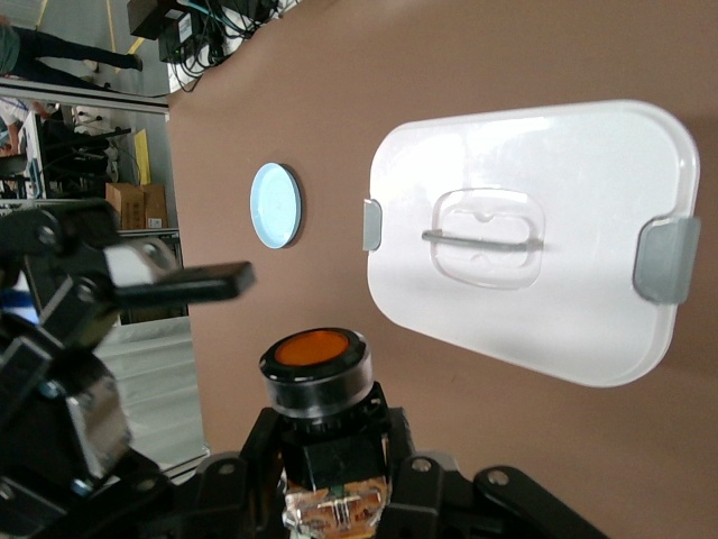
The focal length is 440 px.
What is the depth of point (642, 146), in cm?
32.3
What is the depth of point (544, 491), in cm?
10.4
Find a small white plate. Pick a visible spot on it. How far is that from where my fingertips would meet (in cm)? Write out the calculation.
Where the fingertips would meet: at (333, 429), depth ≈ 16.4 cm
Small white plate: at (275, 199), depth ≈ 94.3 cm
Forward = object depth − fingertip depth = 94.3 − 16.4 = 77.9 cm
Right of the fingertips ≈ -17.7 cm
Down from the fingertips ≈ -21.6 cm
Total distance = √(forward² + right² + down²) = √(77.9² + (-17.7)² + (-21.6)²) = 82.8 cm
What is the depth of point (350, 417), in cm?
13.7
